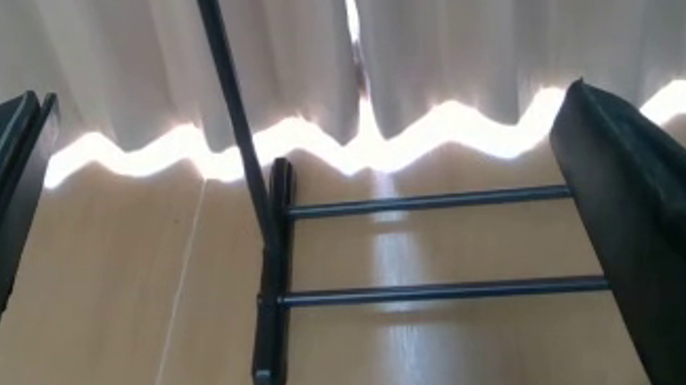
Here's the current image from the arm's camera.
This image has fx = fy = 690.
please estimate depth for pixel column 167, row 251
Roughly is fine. approximately 108 cm
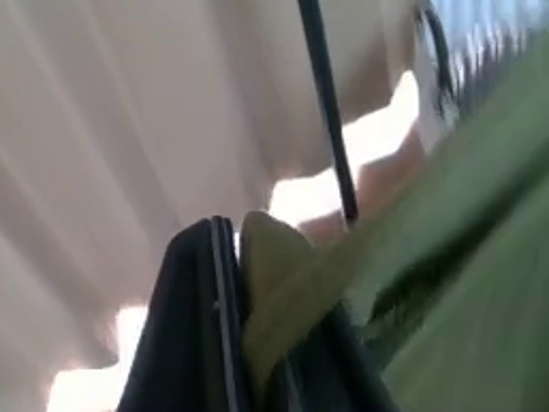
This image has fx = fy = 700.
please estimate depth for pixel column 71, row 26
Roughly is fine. approximately 89 cm
